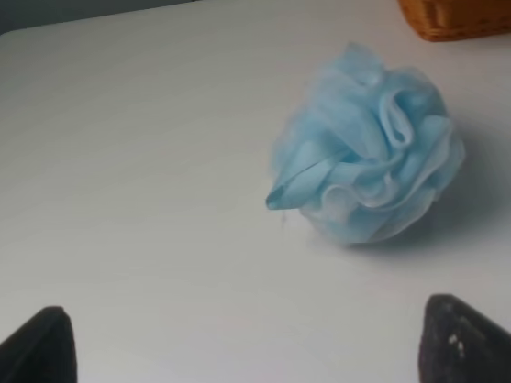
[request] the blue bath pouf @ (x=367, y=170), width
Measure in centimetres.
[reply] Best guess: 11 centimetres.
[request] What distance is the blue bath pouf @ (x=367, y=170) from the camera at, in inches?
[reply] 14 inches or so.
